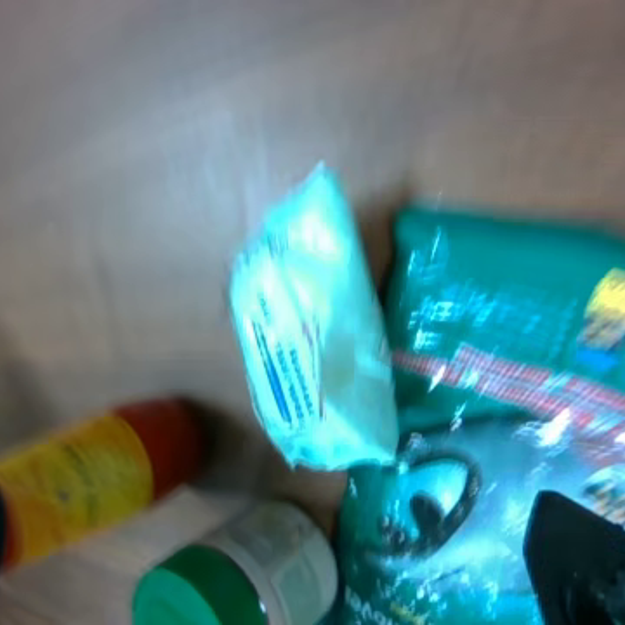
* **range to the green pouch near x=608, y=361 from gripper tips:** 15.3 centimetres
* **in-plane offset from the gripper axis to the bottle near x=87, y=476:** 8.5 centimetres to the left, 11.0 centimetres down
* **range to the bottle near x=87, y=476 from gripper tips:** 19.5 centimetres
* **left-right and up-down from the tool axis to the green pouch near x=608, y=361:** 11.7 centimetres to the right, 2.5 centimetres down
